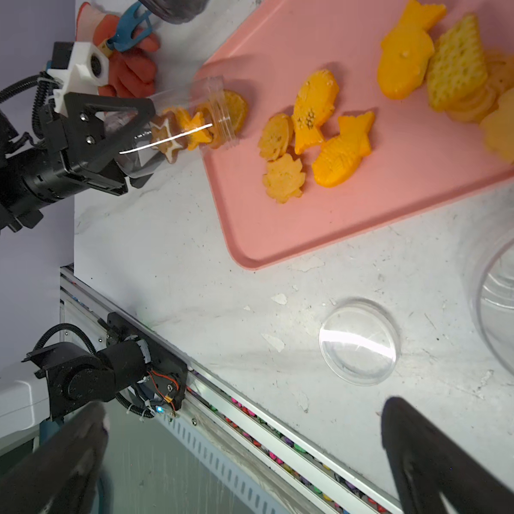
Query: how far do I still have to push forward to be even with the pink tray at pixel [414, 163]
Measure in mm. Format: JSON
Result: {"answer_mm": 162}
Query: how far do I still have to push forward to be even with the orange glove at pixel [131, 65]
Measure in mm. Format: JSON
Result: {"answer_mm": 388}
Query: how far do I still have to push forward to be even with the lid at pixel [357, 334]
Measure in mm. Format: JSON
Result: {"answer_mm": 140}
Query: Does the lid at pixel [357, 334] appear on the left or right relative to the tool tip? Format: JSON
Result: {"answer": "right"}
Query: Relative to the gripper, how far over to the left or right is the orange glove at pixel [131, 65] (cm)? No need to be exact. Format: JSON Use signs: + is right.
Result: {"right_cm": -15}
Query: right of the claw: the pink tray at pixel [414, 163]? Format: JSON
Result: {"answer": true}
